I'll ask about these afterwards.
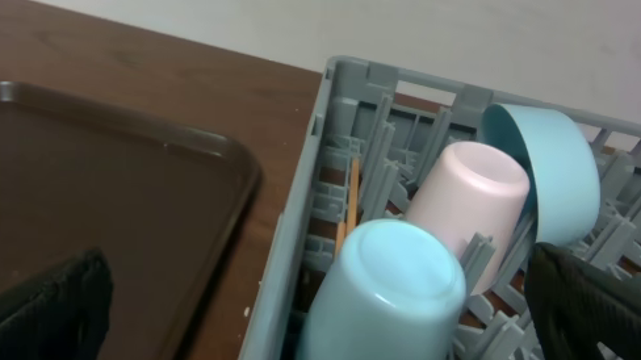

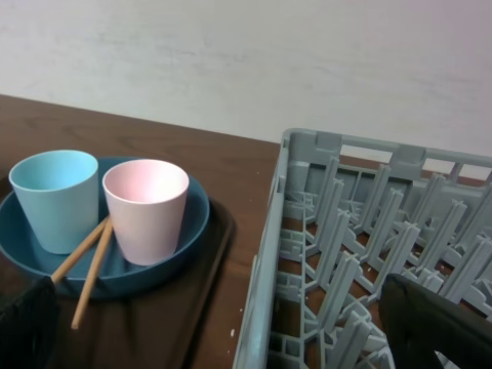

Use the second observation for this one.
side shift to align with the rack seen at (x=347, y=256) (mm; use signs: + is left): -91
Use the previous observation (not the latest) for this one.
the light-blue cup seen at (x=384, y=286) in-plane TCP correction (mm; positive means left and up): [-31, -60]
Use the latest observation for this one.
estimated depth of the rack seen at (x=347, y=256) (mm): 222
